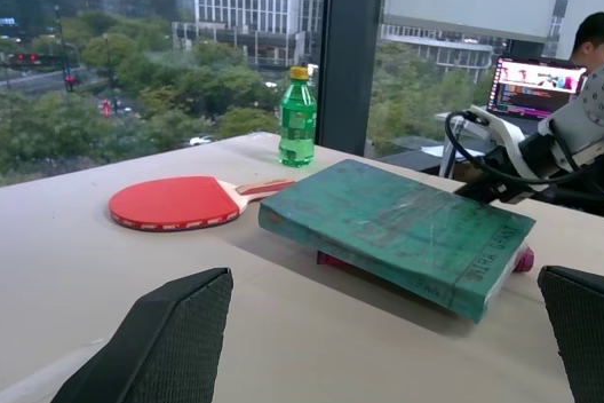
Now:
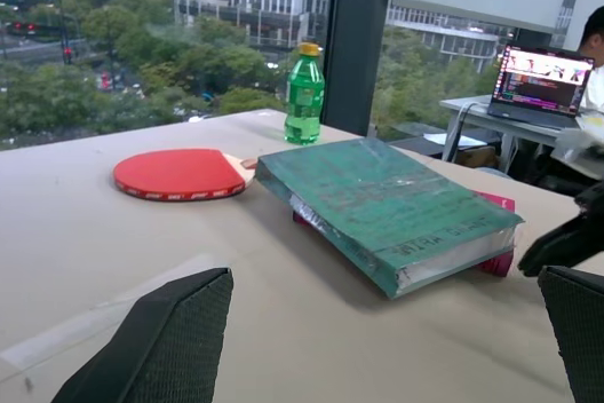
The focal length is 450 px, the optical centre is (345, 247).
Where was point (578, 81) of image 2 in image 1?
[571, 89]
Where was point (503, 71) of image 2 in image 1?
[497, 83]
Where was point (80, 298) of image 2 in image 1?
[74, 335]
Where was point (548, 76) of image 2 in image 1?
[541, 85]
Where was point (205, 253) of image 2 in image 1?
hidden
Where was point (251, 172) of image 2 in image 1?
[245, 198]
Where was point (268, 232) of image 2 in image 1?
[260, 260]
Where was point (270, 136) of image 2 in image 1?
[265, 160]
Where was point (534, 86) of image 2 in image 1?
[528, 96]
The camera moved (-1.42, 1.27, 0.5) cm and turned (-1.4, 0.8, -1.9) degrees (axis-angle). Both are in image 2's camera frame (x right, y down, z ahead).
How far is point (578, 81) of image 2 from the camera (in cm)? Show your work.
Same point in image 1: (571, 89)
Lens distortion: small
Corrected for the turn = (571, 89) rotated by (1.4, -0.8, 1.9) degrees = (570, 85)
Disparity in x = 570 − 578 = -8 px, too small to triangulate
Depth ≈ 133.2 cm
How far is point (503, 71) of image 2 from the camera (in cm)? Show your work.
Same point in image 1: (497, 83)
Lens distortion: small
Corrected for the turn = (497, 83) rotated by (1.4, -0.8, 1.9) degrees = (497, 76)
Disparity in x = 497 − 503 = -6 px, too small to triangulate
Depth ≈ 137.2 cm
